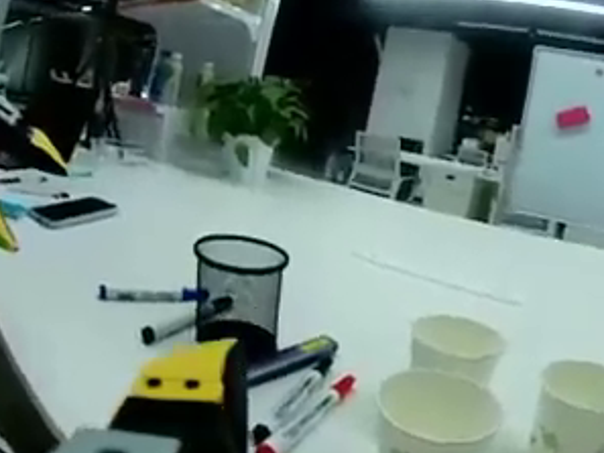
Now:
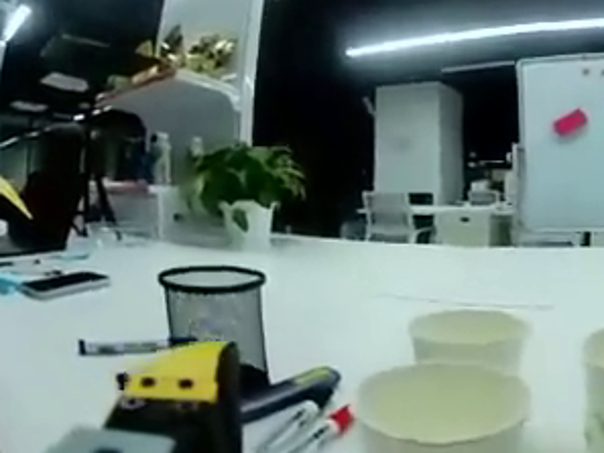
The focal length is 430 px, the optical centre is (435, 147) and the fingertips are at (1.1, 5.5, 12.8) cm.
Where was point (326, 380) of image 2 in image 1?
[326, 349]
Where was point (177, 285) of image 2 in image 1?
[211, 260]
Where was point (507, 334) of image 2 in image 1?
[489, 348]
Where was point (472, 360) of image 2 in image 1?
[463, 373]
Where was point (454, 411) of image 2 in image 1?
[444, 410]
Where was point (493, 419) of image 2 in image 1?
[476, 426]
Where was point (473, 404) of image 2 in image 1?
[459, 408]
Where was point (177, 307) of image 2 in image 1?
[210, 281]
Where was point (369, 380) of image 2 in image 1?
[387, 381]
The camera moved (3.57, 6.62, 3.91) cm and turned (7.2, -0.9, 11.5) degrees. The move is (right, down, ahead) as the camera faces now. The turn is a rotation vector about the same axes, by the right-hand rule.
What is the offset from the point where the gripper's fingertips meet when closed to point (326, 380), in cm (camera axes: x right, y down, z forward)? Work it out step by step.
Match in image 1: (326, 349)
Lens distortion: large, but it has little effect on this depth
Without the rotation = (326, 349) rotated by (-7.2, 0.9, -11.5) degrees = (376, 437)
Shift in y = 437 - 380 = 57 px
Pixels from centre = 437 - 147 = 290 px
Depth = (focal length × move down - pixels from centre × move ahead) / shift = (430 × 6.62 - 290 × 3.91) / 57 = (2846.6 - 1133.9) / 57 = 1712.7 / 57 = 30.0 cm
Right of the camera ≈ -8.7 cm
Down from the camera ≈ 18.9 cm
From the fingertips = (right, down, depth) - fingertips = (-8.7, 18.9, 30.0) - (1.1, 5.5, 12.8) = (-9.8, 13.4, 17.2) cm
Between the fingers? no
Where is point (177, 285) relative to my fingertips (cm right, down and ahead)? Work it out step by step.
Match in image 1: (211, 260)
Lens distortion: large, but it has little effect on this depth
Without the rotation = (211, 260) rotated by (-7.2, 0.9, -11.5) degrees = (242, 363)
Shift in y = 363 - 285 = 78 px
Pixels from centre = 363 - 147 = 216 px
Depth = (focal length × move down - pixels from centre × move ahead) / shift = (430 × 6.62 - 216 × 3.91) / 78 = (2846.6 - 844.56) / 78 = 2002.04 / 78 = 25.7 cm
Right of the camera ≈ -18.6 cm
Down from the camera ≈ 10.0 cm
From the fingertips = (right, down, depth) - fingertips = (-18.6, 10.0, 25.7) - (1.1, 5.5, 12.8) = (-19.7, 4.5, 12.9) cm
Between the fingers? no
